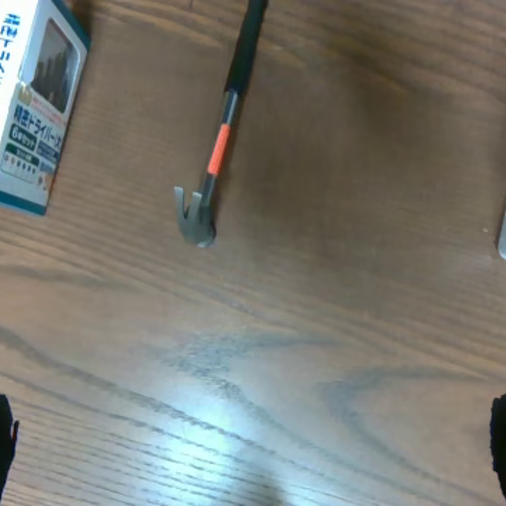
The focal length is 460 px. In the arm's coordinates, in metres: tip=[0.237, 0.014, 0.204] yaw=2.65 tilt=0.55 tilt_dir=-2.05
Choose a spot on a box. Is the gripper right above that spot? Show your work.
Box: pixel (40, 42)
Where the gripper would land: (264, 333)
Gap right in the image ≈ -0.133 m
Gap up in the image ≈ 0.169 m
Image right, in the arm's axes = (cos(yaw), sin(yaw)) = (cos(2.65), sin(2.65)) = (-0.882, 0.472)
Image up, in the arm's axes = (-sin(yaw), cos(yaw)) = (-0.472, -0.882)
Move = gap right × image right + gap up × image up = -0.133 × (-0.882, 0.472) + 0.169 × (-0.472, -0.882) = (0.038, -0.212) m
New position = tip + move = (0.237, 0.014) + (0.038, -0.212) = (0.275, -0.198) m
Length of the move = √(0.038² + (-0.212)²) = 0.215 m
Lined up (within 0.02 m)? 0.215 ≥ 0.02, so no
